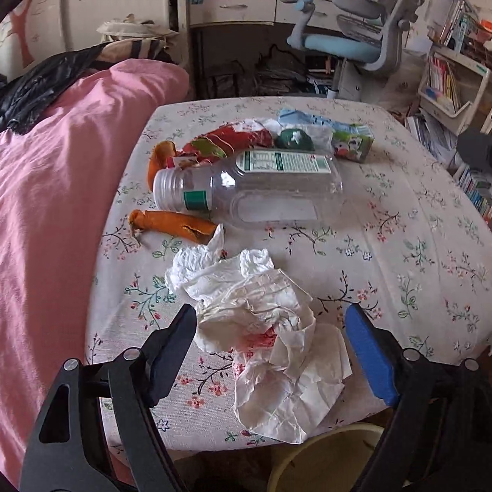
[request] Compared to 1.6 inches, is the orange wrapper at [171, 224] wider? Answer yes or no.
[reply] no
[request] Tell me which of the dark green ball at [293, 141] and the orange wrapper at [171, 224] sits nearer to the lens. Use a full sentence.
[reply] Comparing the dark green ball at [293, 141] with the orange wrapper at [171, 224], the nearer to the camera is the orange wrapper.
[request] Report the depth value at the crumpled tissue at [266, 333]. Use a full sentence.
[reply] The estimated depth of the crumpled tissue at [266, 333] from the camera is 13.7 centimeters.
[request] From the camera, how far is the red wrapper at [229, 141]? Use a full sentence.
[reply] The camera sees the red wrapper at [229, 141] at a depth of 17.4 centimeters.
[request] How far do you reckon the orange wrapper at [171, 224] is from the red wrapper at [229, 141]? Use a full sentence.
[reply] As the crow flies, the orange wrapper at [171, 224] to the red wrapper at [229, 141] is 8.3 centimeters.
